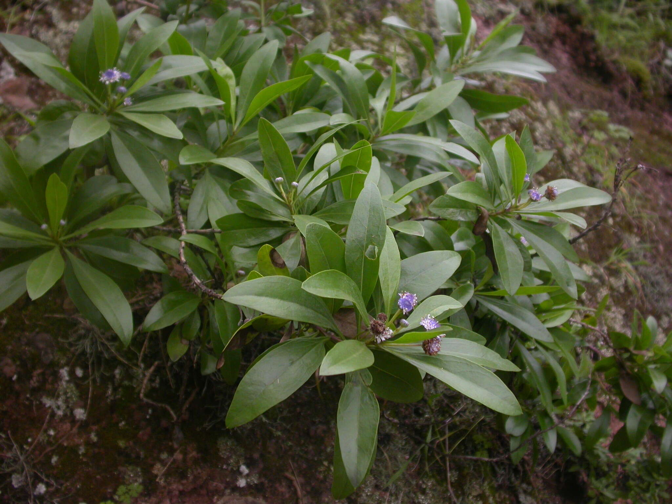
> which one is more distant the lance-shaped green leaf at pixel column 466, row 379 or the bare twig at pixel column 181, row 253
bare twig
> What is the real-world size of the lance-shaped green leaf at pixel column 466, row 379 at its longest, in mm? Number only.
79
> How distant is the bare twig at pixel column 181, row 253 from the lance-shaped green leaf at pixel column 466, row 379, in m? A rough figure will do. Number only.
0.19
